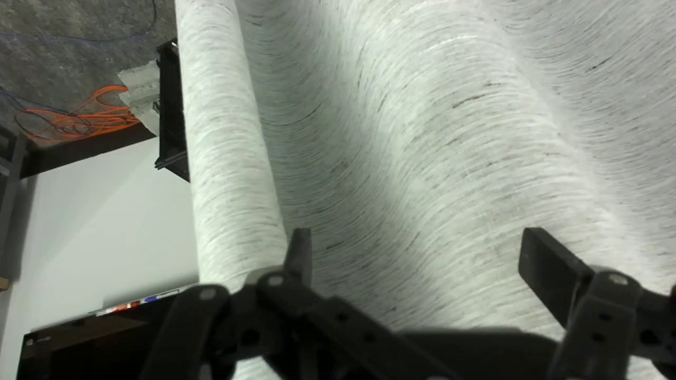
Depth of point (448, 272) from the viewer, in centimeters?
19 cm
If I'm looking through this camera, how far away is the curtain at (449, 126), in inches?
8 in
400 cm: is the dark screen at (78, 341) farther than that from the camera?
no
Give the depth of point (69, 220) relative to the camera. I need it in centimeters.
183 cm
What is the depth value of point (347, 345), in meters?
0.08 m
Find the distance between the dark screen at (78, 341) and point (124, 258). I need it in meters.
0.36 m
